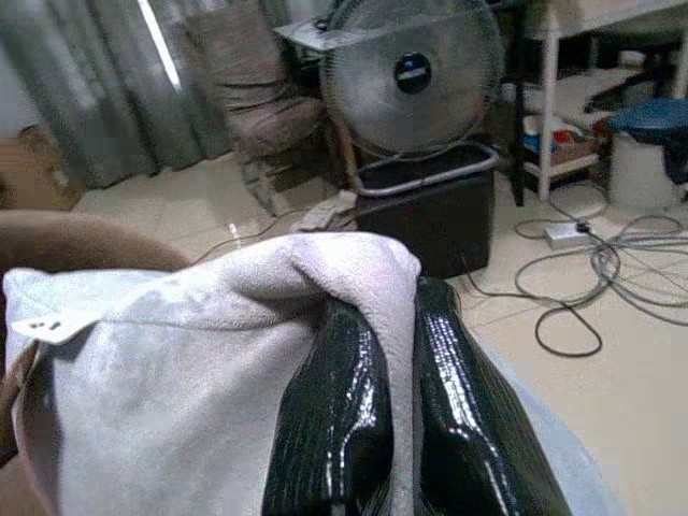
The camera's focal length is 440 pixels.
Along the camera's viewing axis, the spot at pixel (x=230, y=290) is 11 cm out.
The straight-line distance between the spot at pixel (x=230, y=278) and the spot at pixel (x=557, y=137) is 164 cm.
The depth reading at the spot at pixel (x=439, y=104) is 109 cm.
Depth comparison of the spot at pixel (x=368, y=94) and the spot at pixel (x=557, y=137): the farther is the spot at pixel (x=557, y=137).
